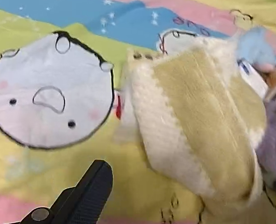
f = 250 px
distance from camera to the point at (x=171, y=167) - 8.6 in.
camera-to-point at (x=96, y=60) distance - 12.4 in.
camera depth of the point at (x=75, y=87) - 11.0 in.
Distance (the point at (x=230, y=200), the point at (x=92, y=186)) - 6.1 in.
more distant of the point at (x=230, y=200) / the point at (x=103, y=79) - The point at (x=103, y=79).
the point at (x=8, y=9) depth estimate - 12.3 in.
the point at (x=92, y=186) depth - 3.9 in.
